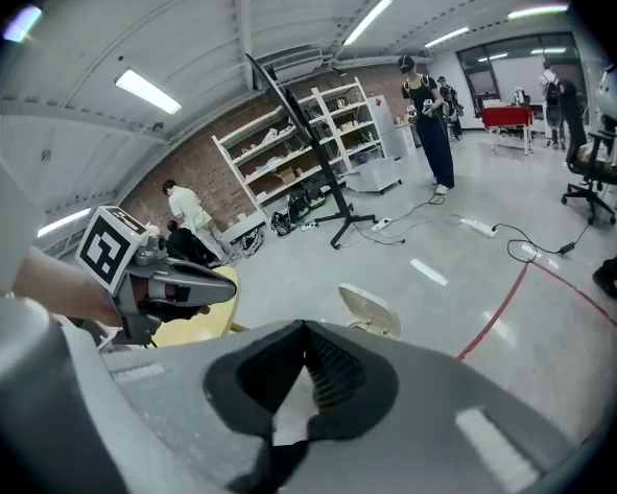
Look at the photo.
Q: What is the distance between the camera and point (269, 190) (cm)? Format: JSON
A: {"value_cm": 317.7}
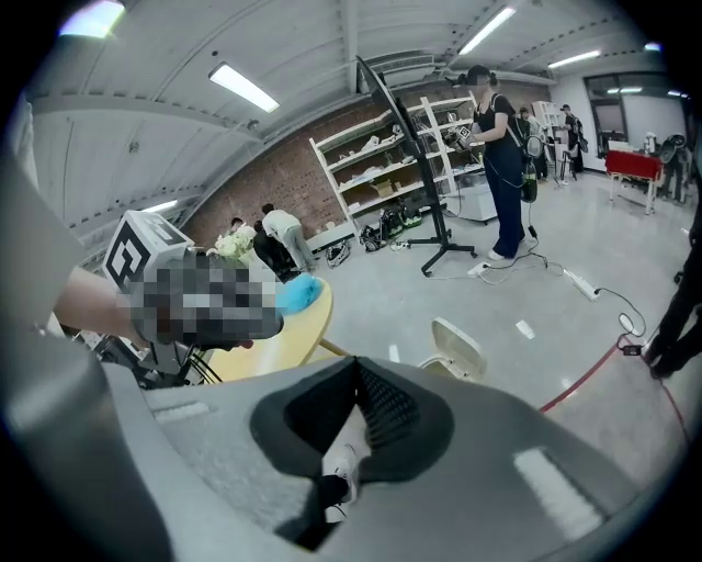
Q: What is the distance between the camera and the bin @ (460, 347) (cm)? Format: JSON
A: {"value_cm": 36.0}
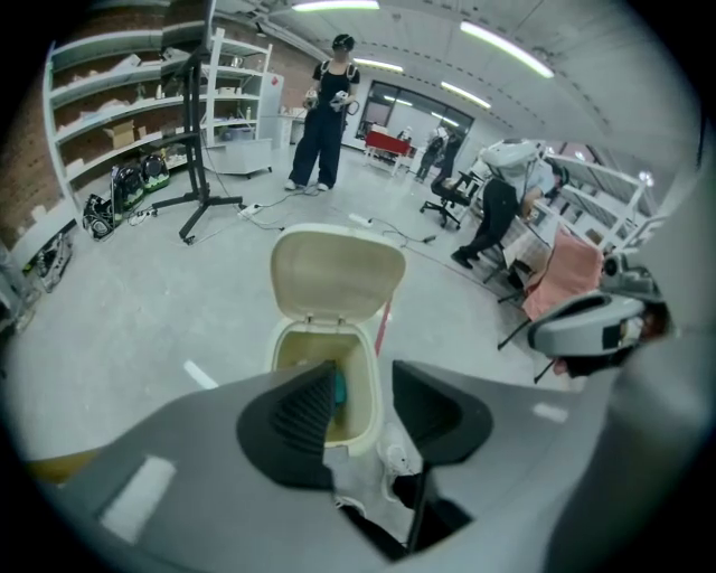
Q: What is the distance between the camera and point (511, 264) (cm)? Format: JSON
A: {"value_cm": 119.6}
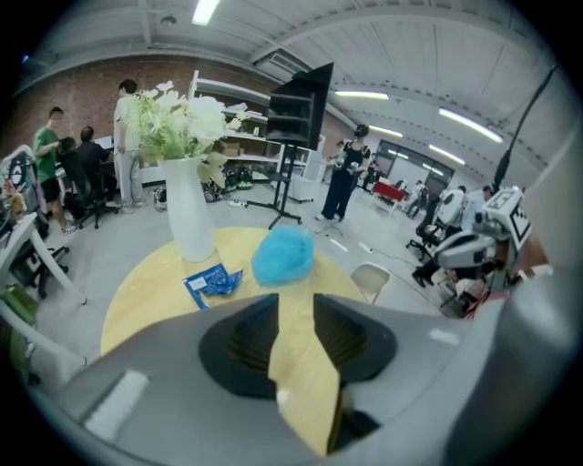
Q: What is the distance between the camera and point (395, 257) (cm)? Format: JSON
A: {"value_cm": 182.9}
